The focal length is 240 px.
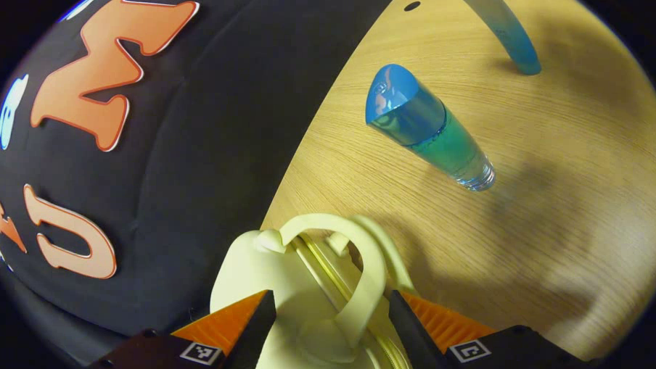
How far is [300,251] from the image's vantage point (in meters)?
0.221

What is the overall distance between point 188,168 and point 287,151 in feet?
0.781

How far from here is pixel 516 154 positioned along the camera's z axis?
16.7 centimetres

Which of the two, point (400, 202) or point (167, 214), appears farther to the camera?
point (167, 214)

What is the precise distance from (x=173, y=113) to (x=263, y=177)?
275 mm

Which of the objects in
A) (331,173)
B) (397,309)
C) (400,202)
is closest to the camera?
(397,309)

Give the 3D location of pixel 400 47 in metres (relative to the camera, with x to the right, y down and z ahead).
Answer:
(0.145, -0.317, 0.377)

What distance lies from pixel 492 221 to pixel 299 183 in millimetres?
410

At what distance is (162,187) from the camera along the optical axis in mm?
407

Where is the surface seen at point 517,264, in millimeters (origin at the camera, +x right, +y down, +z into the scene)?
(158, 73, 135)

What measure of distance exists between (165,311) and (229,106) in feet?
2.311

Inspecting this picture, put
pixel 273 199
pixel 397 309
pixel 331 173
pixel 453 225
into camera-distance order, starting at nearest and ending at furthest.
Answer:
pixel 397 309 < pixel 453 225 < pixel 331 173 < pixel 273 199

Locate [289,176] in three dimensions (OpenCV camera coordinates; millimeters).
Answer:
(-95, -23, 564)

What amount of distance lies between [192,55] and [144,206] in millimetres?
375

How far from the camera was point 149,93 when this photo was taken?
0.310 meters

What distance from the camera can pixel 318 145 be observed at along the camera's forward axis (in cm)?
49.4

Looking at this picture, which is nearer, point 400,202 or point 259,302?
point 259,302

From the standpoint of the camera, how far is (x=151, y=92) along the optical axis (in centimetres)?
31.1

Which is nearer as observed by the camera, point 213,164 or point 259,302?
point 259,302

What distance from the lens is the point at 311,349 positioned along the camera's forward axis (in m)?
0.118

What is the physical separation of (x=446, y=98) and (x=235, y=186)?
47.0 cm

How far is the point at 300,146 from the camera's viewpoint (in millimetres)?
555

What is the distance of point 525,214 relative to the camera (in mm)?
145
